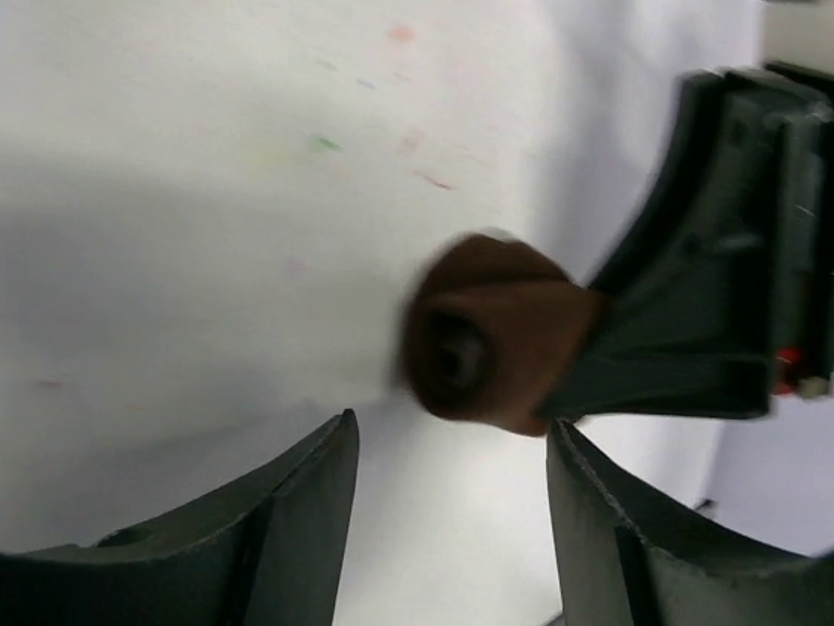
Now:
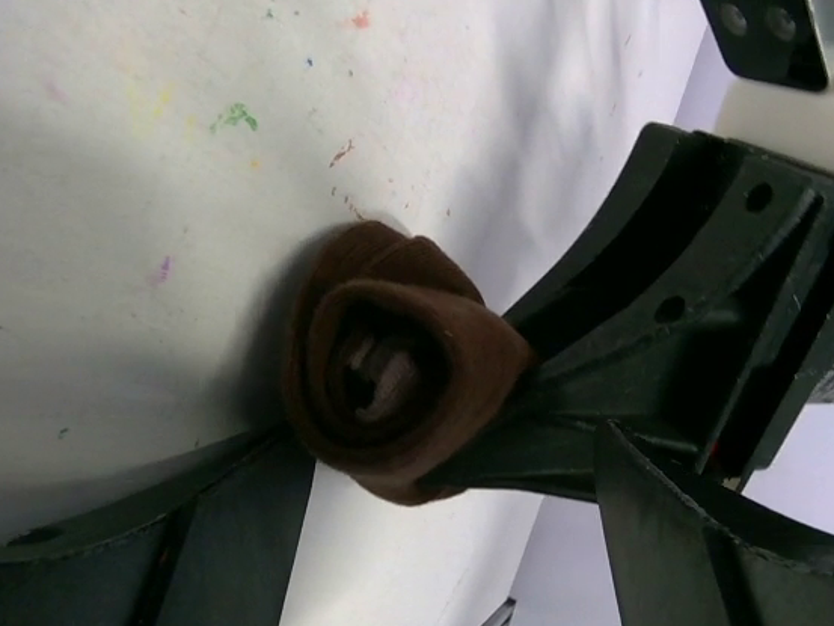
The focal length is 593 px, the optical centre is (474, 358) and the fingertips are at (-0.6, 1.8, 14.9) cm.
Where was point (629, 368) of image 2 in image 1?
[681, 300]
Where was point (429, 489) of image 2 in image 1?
[544, 422]
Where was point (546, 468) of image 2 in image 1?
[644, 392]
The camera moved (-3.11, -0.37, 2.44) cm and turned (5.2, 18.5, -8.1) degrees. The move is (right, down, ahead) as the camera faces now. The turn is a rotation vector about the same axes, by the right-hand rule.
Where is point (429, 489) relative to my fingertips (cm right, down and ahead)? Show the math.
Same point in image 1: (544, 422)
Lens distortion: small
Without the rotation = (544, 422) rotated by (-5.2, -18.5, 8.1) degrees = (336, 475)
Shift in x = 336 - 429 = -93 px
Pixels from centre = 336 - 474 = -138 px
Depth = (focal length * move right - pixels from centre * move ahead) / shift = (593 * (-3.11) - (-138) * 2.44) / (-93) = (-1844.23 - (-336.72)) / (-93) = -1507.51 / (-93) = 16.2 cm
Right of the camera = (x - centre x) * depth / focal length = (429 - 474) * 16.2 / 593 = -1.2 cm
Down from the camera = (y - centre y) * depth / focal length = (489 - 358) * 16.2 / 593 = 3.6 cm
From the fingertips = (right, down, depth) - fingertips = (-1.2, 3.6, 16.2) - (-0.6, 1.8, 14.9) = (-0.6, 1.8, 1.3) cm
Between the fingers? no
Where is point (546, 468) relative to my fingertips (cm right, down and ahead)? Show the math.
Same point in image 1: (644, 392)
Lens distortion: small
Without the rotation = (644, 392) rotated by (-5.2, -18.5, 8.1) degrees = (439, 454)
Shift in x = 439 - 546 = -107 px
Pixels from centre = 439 - 474 = -35 px
Depth = (focal length * move right - pixels from centre * move ahead) / shift = (593 * (-3.11) - (-35) * 2.44) / (-107) = (-1844.23 - (-85.4)) / (-107) = -1758.83 / (-107) = 16.4 cm
Right of the camera = (x - centre x) * depth / focal length = (546 - 474) * 16.4 / 593 = 2.0 cm
Down from the camera = (y - centre y) * depth / focal length = (468 - 358) * 16.4 / 593 = 3.0 cm
From the fingertips = (right, down, depth) - fingertips = (2.0, 3.0, 16.4) - (-0.6, 1.8, 14.9) = (2.6, 1.2, 1.5) cm
Between the fingers? no
